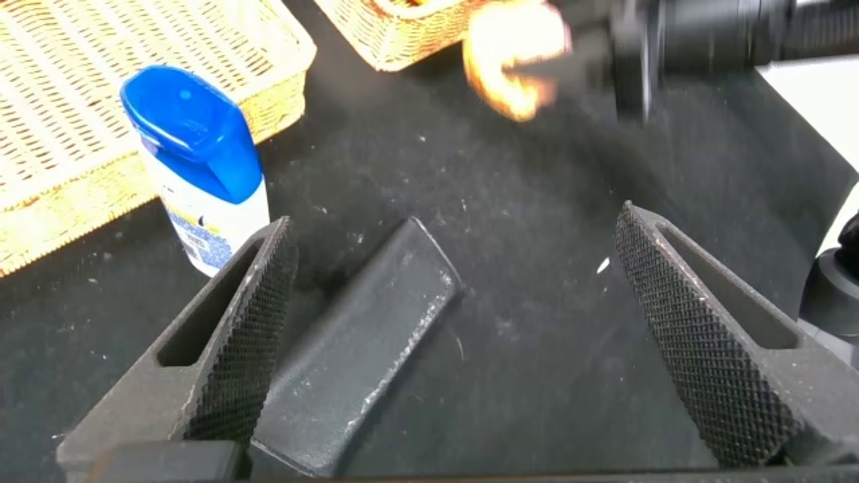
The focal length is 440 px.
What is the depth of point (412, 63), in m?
0.430
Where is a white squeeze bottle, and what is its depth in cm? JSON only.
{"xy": [204, 169], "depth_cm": 17.0}
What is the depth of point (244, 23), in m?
0.357
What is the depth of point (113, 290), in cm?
27.5
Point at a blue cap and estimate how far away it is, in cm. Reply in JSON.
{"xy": [189, 122], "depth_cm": 16.3}
